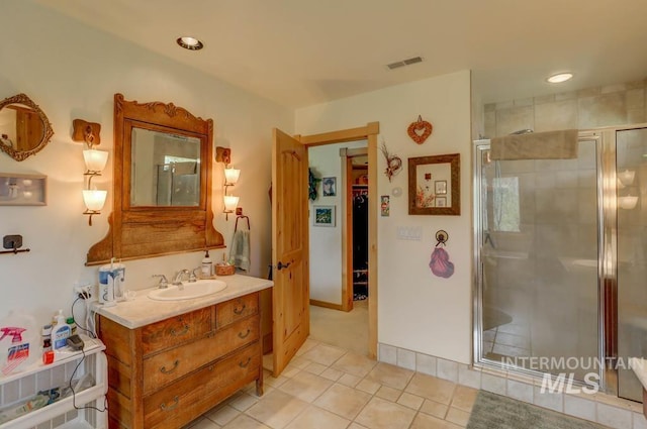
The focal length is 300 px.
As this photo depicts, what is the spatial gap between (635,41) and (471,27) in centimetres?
119

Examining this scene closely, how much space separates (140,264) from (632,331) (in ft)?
11.3

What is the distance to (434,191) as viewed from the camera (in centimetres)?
262

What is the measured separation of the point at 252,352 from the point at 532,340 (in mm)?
2315

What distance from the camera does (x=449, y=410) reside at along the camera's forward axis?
2174 millimetres

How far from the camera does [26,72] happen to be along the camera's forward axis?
1.65 metres

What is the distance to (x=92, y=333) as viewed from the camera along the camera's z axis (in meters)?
1.85

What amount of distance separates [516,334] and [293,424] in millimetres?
1968

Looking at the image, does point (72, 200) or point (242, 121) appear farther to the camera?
point (242, 121)

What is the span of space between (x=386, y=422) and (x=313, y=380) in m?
0.73

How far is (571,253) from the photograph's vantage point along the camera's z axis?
238cm

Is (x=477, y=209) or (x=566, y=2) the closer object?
(x=566, y=2)

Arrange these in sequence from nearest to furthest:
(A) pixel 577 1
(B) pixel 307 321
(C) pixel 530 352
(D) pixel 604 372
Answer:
(A) pixel 577 1, (D) pixel 604 372, (C) pixel 530 352, (B) pixel 307 321

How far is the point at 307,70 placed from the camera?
98.0 inches

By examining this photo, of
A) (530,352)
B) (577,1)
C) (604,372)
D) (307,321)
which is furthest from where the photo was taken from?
(307,321)

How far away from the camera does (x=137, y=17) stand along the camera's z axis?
5.95ft

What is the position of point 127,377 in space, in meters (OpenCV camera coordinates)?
(-1.03, 0.86, 1.61)

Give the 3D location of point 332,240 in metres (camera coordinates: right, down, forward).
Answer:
(0.12, 0.38, 4.38)

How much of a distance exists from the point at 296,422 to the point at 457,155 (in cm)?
232

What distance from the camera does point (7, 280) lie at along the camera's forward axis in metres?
1.58

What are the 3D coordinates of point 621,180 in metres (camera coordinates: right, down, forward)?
(2.07, -0.24, 2.12)

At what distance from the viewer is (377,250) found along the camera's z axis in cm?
292
